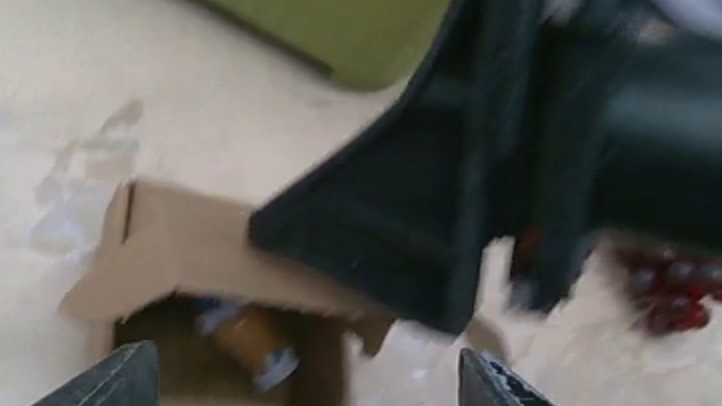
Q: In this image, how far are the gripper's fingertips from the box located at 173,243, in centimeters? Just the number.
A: 10.6
